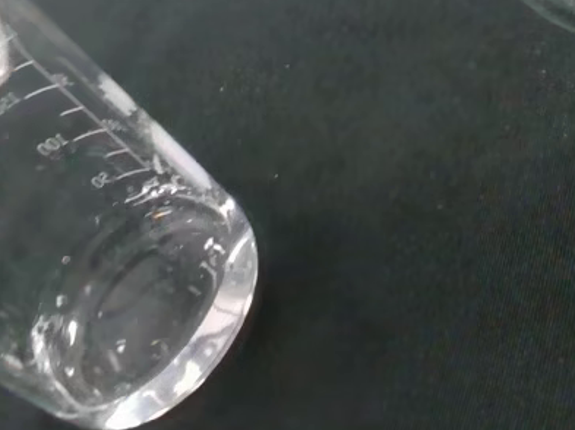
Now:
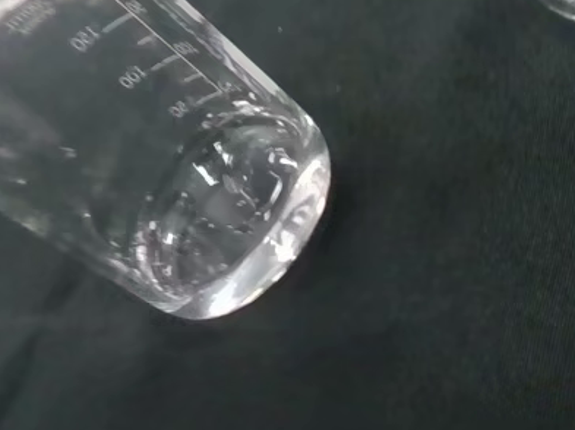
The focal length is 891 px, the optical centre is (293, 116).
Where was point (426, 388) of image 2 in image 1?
out of view
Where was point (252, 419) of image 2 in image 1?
out of view
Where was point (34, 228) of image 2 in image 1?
out of view
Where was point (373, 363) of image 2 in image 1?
out of view
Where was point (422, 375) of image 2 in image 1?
out of view
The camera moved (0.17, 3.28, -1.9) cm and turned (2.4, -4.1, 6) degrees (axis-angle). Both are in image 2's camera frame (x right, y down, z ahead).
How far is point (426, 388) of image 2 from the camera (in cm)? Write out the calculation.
In image 1: out of view, so can't triangulate
Depth by eye: about 17.3 cm
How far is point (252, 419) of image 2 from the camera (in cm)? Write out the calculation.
In image 1: out of view, so can't triangulate
Depth by eye: about 19.7 cm
